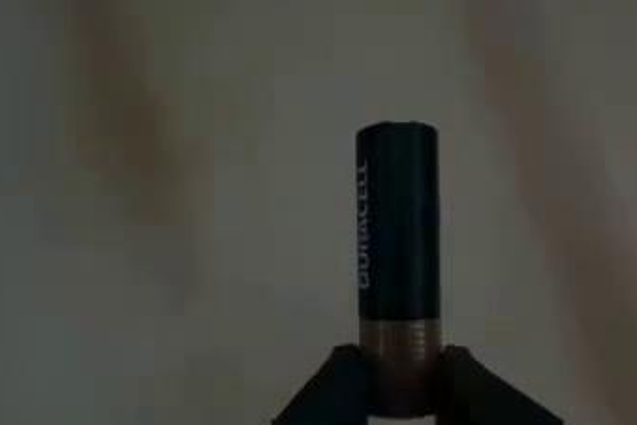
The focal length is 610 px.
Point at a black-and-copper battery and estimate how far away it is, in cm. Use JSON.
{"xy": [395, 143], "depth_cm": 10.5}
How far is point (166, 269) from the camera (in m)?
0.19
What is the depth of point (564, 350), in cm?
19.8
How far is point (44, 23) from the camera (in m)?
0.20
